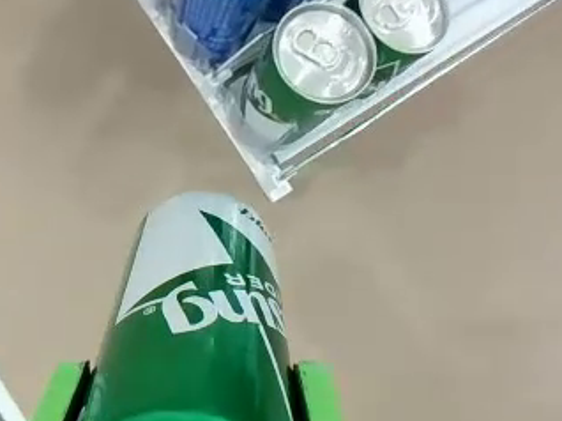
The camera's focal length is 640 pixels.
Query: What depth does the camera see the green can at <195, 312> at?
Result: About 13.3 cm.
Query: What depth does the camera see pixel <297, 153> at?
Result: About 43.7 cm.
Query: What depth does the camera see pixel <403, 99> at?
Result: About 46.2 cm.
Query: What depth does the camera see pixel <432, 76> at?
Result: About 47.0 cm.
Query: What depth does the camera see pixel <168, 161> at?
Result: About 42.2 cm.
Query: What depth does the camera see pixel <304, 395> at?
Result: About 12.9 cm.
